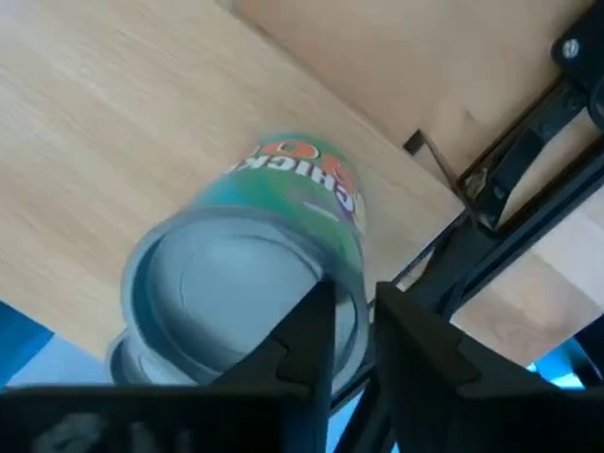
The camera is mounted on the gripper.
How far is the can @ (228, 263) from where the fingertips are?
roughly 37 mm
